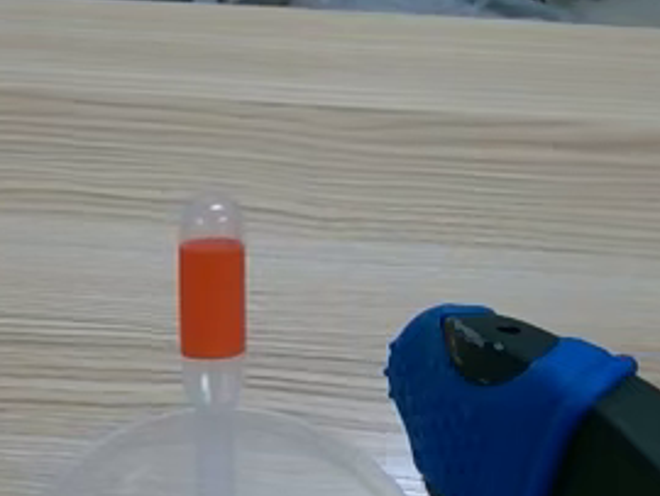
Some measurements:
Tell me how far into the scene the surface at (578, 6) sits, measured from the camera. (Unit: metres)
1.984
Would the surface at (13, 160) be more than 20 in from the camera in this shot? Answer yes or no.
No
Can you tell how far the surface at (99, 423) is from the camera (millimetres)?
288
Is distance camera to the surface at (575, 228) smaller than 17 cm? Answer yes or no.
No
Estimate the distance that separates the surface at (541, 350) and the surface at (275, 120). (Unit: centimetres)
30.9
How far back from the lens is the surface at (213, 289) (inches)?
6.6
